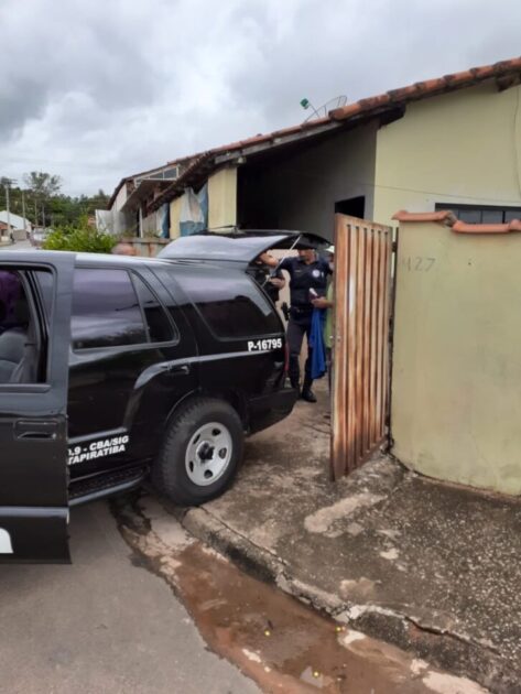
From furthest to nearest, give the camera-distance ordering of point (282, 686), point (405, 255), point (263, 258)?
point (263, 258)
point (405, 255)
point (282, 686)

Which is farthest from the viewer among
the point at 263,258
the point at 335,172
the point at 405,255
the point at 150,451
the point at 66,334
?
the point at 335,172

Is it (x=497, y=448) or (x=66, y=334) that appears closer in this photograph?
(x=66, y=334)

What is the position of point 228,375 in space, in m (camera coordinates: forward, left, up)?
(3.82, 0.22, -0.20)

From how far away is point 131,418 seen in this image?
3.19 meters

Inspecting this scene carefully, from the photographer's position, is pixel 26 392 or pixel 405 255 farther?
pixel 405 255

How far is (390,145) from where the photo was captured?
8.13 m

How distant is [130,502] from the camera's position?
3961mm

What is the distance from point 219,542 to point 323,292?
3301 mm

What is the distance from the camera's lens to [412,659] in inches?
98.3

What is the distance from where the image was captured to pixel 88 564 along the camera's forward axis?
10.3 ft

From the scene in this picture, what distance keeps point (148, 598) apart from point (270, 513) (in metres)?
1.00

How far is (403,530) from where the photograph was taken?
3395mm

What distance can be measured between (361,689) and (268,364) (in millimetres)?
2297

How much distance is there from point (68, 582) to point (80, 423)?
2.85ft

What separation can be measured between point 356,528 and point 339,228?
6.18 feet

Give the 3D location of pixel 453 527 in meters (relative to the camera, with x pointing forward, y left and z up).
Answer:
(3.43, -1.20, -1.12)

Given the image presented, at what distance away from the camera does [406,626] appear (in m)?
2.59

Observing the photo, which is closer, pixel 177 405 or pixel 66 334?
pixel 66 334

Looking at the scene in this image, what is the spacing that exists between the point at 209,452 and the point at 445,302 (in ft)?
6.31

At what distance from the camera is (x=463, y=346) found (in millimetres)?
3781

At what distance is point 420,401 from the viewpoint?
4047mm

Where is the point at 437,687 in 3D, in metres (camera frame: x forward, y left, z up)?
(2.33, -0.75, -1.45)
